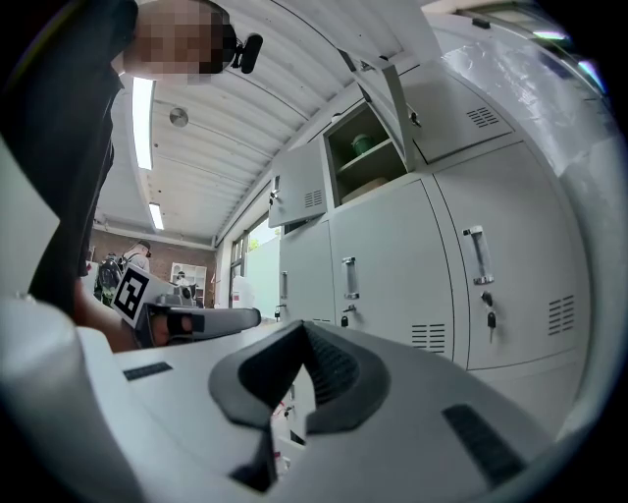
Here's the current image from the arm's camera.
**Is the distance from the camera to pixel (380, 156) greater than the distance to pixel (197, 225)?**
No.

**Is the distance from the camera to pixel (227, 191) greater than the distance to pixel (321, 120)?**
Yes.

**Is the distance from the camera to pixel (247, 132) greater than the distance to pixel (265, 244)?**
No.

**In this picture, how far from the camera is pixel (209, 316)?**
About 0.5 feet.

**How much is the distance from pixel (321, 120) to pixel (380, 156)?**
About 4.0 feet.

**How far is pixel (227, 191) located from pixel (247, 132)?**
About 4.1 feet.

